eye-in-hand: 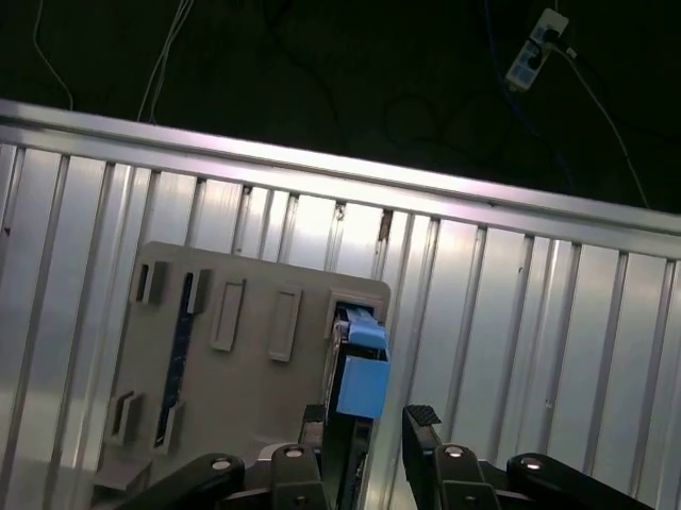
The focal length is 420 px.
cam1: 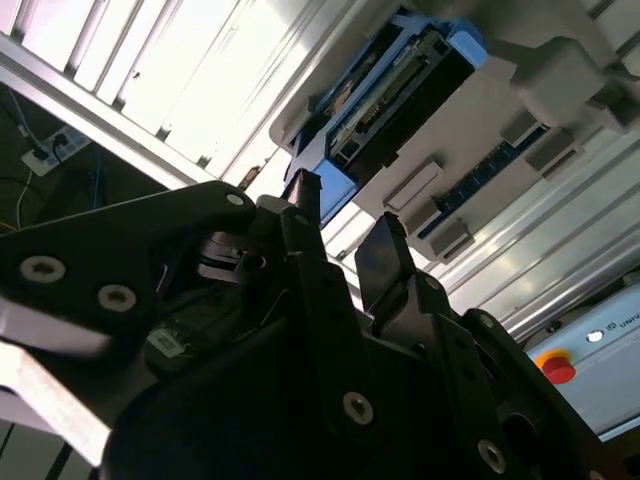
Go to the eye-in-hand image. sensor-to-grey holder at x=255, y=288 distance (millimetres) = 343
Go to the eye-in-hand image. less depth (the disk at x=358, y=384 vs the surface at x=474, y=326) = disk at x=358, y=384
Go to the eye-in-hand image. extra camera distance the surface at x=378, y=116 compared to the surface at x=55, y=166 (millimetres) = 828
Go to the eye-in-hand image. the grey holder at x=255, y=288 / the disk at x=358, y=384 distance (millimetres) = 173
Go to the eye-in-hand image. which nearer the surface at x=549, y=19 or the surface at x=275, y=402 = surface at x=275, y=402
